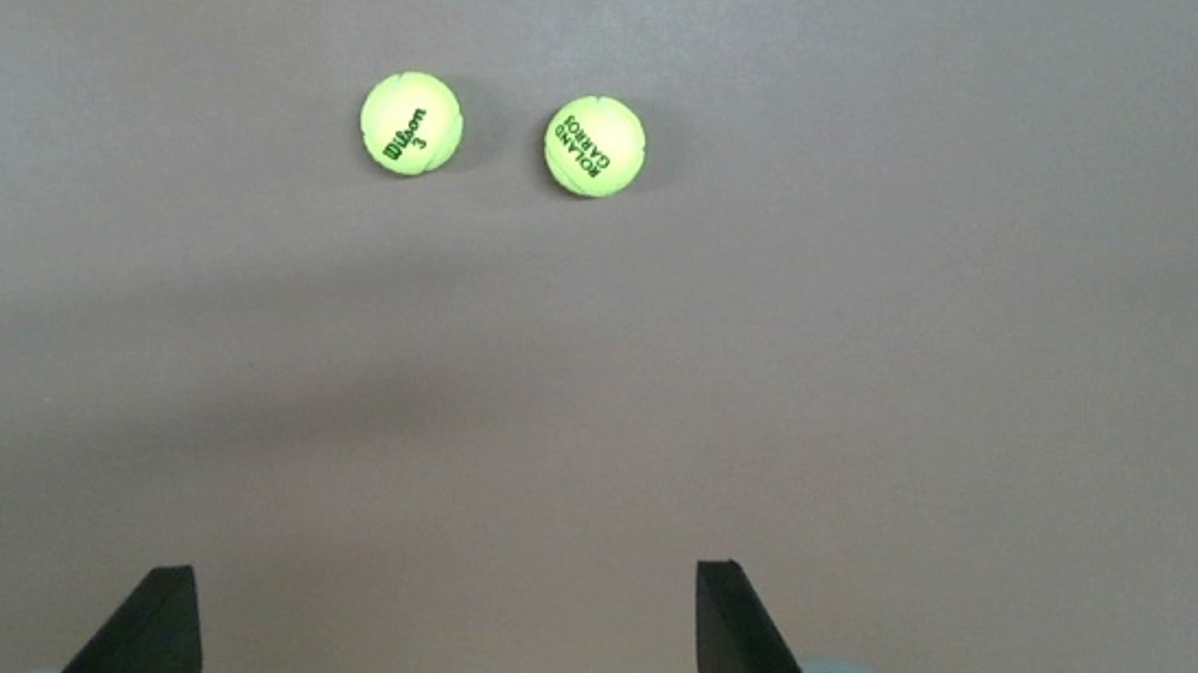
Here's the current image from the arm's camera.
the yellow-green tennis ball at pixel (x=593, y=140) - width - 7 cm.
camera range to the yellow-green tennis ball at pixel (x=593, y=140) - 55 cm.
